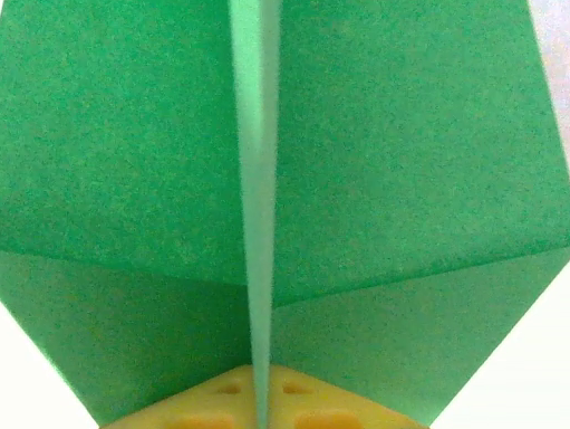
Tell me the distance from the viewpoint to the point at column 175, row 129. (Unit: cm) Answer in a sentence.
Its depth is about 6.6 cm.
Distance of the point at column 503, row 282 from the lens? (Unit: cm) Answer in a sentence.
The depth is 7.8 cm.
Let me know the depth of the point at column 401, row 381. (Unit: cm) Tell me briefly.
Looks like 9.5 cm.
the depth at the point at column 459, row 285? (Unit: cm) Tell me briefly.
Close to 7.5 cm.
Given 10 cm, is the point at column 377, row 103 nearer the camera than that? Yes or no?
yes
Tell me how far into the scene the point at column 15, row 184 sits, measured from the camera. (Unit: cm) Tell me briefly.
Maybe 6.2 cm.
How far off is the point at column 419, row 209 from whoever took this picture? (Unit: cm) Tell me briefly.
About 7.2 cm.
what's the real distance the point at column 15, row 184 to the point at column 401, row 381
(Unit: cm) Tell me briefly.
approx 8.3 cm
